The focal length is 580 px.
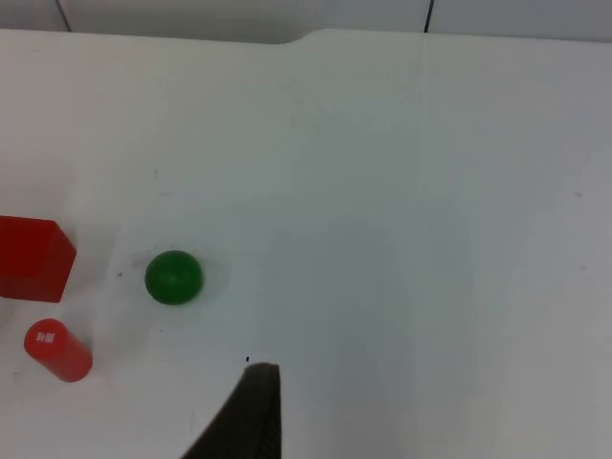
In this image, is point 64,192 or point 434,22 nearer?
point 64,192

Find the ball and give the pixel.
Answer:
(173, 277)

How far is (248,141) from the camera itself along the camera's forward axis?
0.559m

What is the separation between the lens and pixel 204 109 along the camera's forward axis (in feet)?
1.896

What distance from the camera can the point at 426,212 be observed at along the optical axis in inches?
20.50

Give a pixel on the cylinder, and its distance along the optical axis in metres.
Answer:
(57, 351), 0.393 metres

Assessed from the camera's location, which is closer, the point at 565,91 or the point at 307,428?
the point at 307,428

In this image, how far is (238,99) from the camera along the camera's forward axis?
585 mm

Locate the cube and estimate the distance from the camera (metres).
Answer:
[33, 259], 0.437 metres

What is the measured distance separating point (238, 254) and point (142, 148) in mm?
150

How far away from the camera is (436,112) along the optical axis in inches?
22.83

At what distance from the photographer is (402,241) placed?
0.505 meters

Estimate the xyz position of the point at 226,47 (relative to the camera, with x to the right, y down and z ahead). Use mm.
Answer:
(-83, -211, 621)

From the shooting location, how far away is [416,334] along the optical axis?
1.519 feet

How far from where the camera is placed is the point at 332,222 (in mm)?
514

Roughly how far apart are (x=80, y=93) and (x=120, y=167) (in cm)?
10.6

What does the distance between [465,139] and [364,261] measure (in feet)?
0.558

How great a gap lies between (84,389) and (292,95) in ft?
1.103

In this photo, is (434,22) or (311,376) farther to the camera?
(434,22)

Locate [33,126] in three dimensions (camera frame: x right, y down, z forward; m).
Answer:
(-0.259, -0.114, 0.563)
